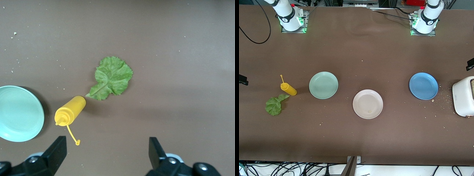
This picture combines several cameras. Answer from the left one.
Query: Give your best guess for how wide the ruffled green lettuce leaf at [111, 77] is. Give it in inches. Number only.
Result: 4.2
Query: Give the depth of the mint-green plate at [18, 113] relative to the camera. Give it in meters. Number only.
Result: 0.493
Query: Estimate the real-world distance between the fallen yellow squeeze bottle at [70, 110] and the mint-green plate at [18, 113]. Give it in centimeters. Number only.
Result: 27.4
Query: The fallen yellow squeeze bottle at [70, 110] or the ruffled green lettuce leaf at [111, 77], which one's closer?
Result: fallen yellow squeeze bottle
